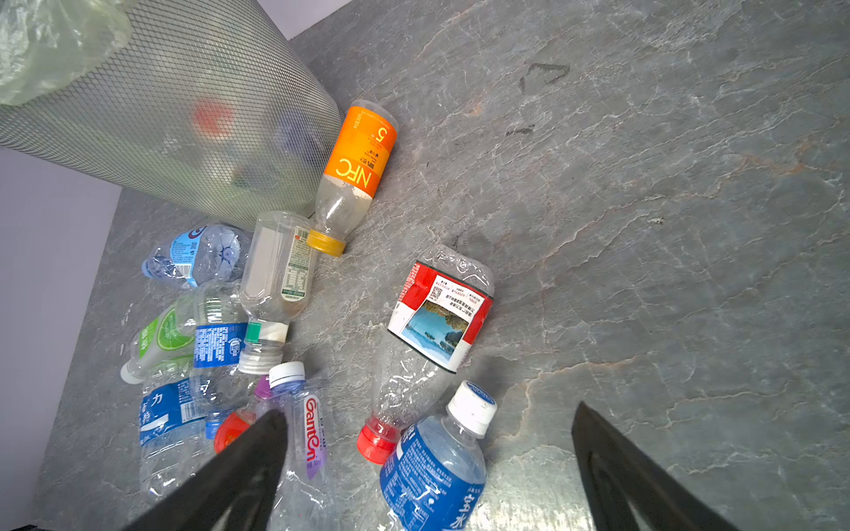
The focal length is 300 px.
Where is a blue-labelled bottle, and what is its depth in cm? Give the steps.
Location: (437, 469)
Endpoints: (401, 436), (485, 482)
Size in pixels = √((485 - 401)² + (482 - 436)²) = 96 px
Real size ≈ 6.3 cm
Depth = focal length × real size / size in pixels = 300 × 6.3 / 96 = 19.7 cm
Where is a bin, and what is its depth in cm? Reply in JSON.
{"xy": [184, 115], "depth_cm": 24.5}
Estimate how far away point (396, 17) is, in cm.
43.7
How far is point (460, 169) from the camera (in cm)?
32.0
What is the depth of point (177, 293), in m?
0.47
